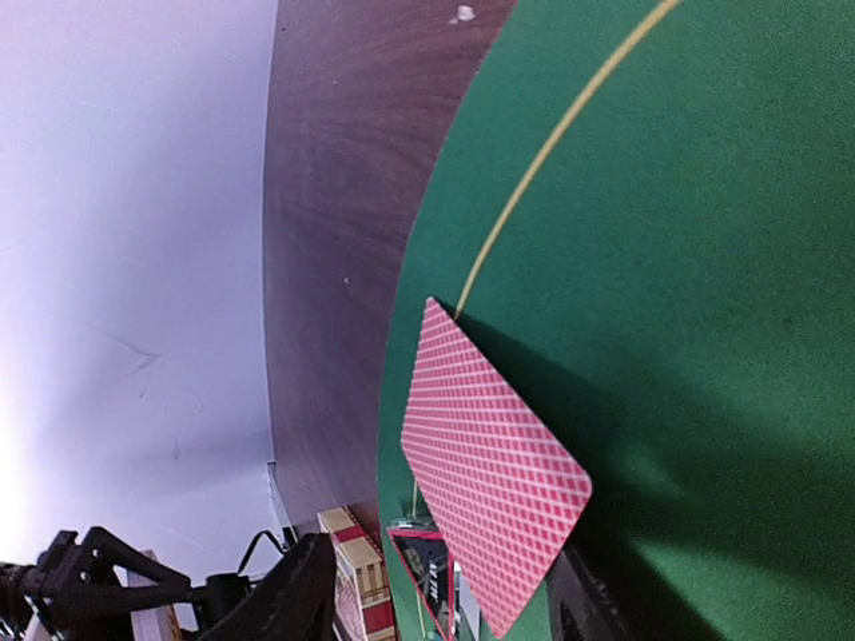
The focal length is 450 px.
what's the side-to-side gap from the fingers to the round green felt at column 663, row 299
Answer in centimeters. 3.9 to the right
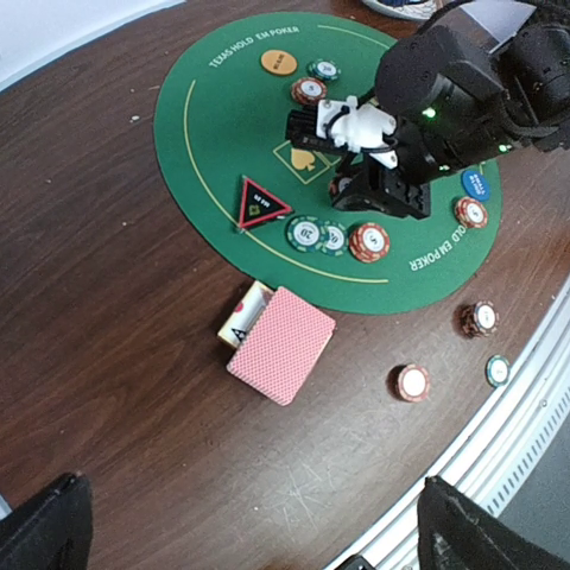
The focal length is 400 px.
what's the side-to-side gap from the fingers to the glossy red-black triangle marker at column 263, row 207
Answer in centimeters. 1.1 to the right
